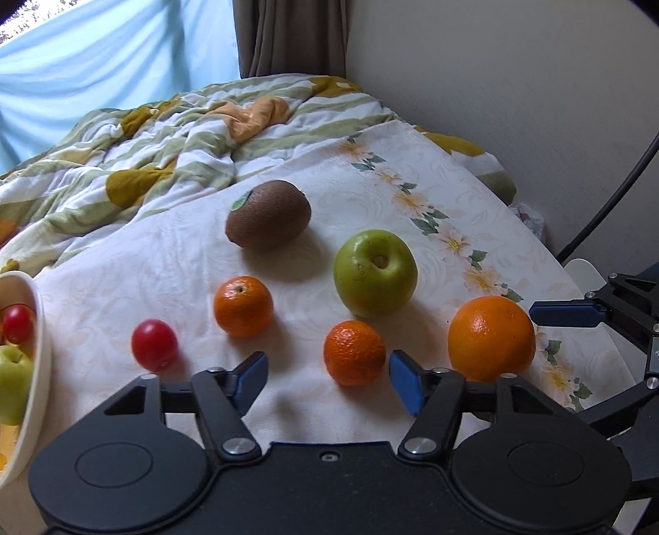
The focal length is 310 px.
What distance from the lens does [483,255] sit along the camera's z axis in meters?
0.231

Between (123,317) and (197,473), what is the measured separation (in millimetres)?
183

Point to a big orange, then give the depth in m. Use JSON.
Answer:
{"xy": [489, 337], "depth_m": 0.149}

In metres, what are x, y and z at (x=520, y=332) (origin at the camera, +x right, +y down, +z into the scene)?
(0.108, 0.025, 0.148)

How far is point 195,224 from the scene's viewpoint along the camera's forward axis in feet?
0.779

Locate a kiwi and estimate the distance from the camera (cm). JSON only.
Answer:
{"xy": [269, 214], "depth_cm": 20.2}

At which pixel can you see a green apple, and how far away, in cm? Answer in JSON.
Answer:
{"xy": [375, 273], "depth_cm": 16.5}

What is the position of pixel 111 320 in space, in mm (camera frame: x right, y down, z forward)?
(-159, 24, 182)

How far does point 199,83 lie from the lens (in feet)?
3.481

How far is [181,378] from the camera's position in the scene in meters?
0.164

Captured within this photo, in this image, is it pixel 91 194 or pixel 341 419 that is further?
pixel 91 194

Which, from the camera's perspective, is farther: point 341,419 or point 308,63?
point 308,63

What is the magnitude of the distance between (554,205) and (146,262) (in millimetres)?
806

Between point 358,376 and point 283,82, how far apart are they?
3.515 feet

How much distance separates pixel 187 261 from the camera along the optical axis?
0.214m

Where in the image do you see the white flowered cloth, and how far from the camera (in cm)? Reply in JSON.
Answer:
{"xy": [124, 268], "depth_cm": 20.7}

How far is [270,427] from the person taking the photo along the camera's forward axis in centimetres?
15.3

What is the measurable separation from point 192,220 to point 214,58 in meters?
1.291

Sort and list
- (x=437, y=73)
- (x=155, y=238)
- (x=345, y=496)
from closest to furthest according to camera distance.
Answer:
1. (x=345, y=496)
2. (x=155, y=238)
3. (x=437, y=73)

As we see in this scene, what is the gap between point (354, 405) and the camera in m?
0.163

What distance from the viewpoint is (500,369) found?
0.480ft

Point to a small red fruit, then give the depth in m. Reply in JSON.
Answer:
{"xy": [154, 344], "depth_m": 0.155}
